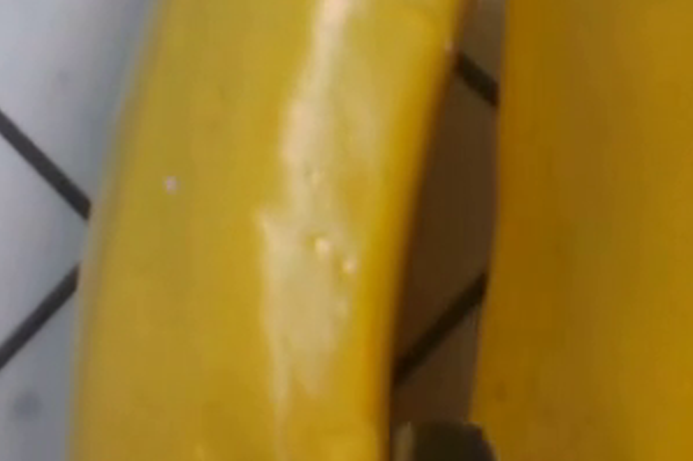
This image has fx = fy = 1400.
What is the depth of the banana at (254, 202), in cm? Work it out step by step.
Actual size ≈ 3.3 cm
Opposite edges: (111, 174), (406, 233)
Size in pixels = √((406 - 111)² + (233 - 174)²) = 301 px
Depth = focal length · actual size / size in pixels = 1400 · 3.3 / 301 = 15.3 cm
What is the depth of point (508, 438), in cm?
12.2
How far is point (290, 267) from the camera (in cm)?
14.2
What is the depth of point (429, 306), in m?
0.18
